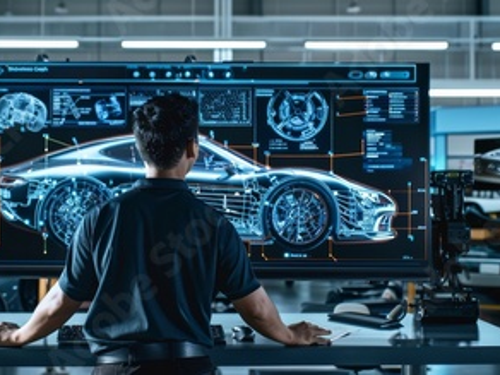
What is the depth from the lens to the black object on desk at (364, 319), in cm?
222.0
